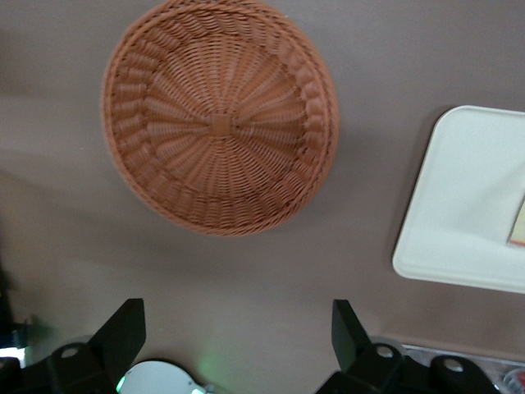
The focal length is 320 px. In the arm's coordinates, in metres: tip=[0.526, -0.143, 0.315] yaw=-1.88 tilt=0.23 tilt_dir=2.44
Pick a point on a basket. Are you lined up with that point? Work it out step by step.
Basket: at (221, 114)
Spot straight below the gripper: (273, 159)
Offset right in the picture ≈ -0.069 m
Offset up in the picture ≈ 0.061 m
Picture right, in the arm's axes = (cos(yaw), sin(yaw)) = (cos(-1.88), sin(-1.88)) = (-0.304, -0.953)
Picture up, in the arm's axes = (-sin(yaw), cos(yaw)) = (0.953, -0.304)
Move = offset right × picture right + offset up × picture up = -0.069 × (-0.304, -0.953) + 0.061 × (0.953, -0.304) = (0.079, 0.047) m
Goal = tip + move = (0.526, -0.143) + (0.079, 0.047) = (0.605, -0.096) m
Length of the move = √(0.079² + 0.047²) = 0.092 m
Lined up (within 0.02 m)? 0.092 ≥ 0.02, so no
